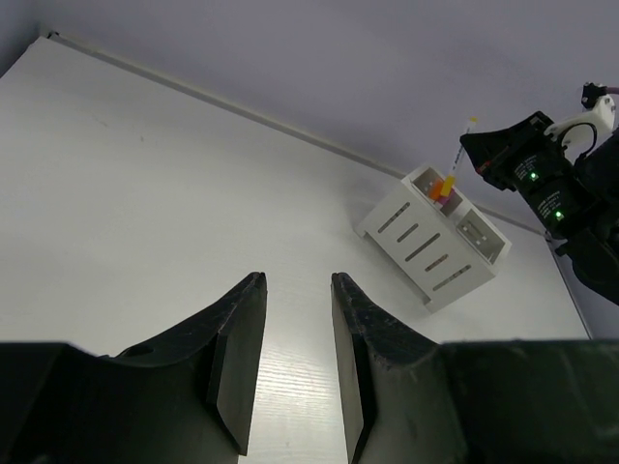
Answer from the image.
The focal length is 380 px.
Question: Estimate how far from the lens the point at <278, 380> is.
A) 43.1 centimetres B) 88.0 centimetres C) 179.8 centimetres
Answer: A) 43.1 centimetres

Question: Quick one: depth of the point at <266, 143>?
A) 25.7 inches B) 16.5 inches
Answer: A) 25.7 inches

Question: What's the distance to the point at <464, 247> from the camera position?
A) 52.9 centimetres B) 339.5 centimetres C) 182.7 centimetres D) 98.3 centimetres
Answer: A) 52.9 centimetres

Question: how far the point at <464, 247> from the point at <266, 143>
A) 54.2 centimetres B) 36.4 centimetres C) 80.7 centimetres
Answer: B) 36.4 centimetres

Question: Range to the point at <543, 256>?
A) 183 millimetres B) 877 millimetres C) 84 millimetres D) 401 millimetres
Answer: B) 877 millimetres

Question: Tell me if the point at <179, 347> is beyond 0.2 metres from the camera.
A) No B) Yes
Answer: A) No

